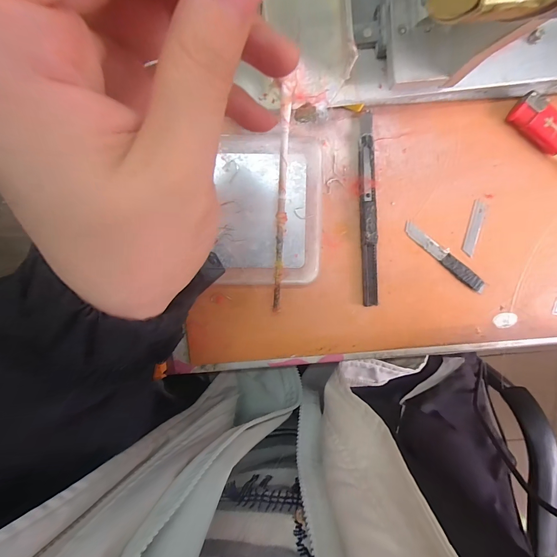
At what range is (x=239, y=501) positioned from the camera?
209mm

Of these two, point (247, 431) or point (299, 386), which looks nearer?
point (247, 431)

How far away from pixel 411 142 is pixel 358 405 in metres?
0.205

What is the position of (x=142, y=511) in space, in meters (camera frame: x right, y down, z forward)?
(-0.075, 0.128, 0.165)

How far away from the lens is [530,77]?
0.203 meters

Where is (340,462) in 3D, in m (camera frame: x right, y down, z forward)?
(0.043, 0.127, 0.206)

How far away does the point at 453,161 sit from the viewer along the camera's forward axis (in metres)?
0.229

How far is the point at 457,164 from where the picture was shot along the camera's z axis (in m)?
0.229

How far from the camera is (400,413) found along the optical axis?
27.9cm

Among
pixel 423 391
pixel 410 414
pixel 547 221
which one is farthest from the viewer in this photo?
pixel 423 391

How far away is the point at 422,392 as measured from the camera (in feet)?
1.057

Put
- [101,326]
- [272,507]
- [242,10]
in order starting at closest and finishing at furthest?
1. [242,10]
2. [101,326]
3. [272,507]

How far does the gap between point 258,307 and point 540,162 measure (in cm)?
24.1

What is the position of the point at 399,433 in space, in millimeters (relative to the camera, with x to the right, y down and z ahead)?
(104, 133, 257)

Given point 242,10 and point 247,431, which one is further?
point 247,431

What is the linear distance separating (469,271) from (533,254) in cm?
5.6

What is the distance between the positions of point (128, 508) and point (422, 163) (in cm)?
29.5

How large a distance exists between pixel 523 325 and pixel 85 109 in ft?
1.025

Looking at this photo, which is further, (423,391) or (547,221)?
(423,391)

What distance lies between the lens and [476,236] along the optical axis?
23.6 centimetres

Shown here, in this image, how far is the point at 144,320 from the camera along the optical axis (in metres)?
0.118

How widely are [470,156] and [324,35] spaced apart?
137 mm

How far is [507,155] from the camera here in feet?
0.746
